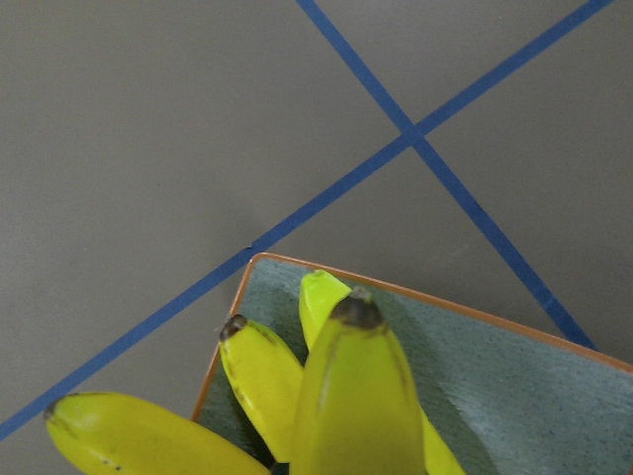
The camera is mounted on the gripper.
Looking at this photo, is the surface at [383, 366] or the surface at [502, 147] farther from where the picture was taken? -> The surface at [502, 147] sits farther back.
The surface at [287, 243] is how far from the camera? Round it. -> 12 in.
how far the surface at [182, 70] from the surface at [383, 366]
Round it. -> The distance is about 11 in.
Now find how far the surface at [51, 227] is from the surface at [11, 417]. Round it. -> ~6 in
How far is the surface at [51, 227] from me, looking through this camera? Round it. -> The depth is 14 in.
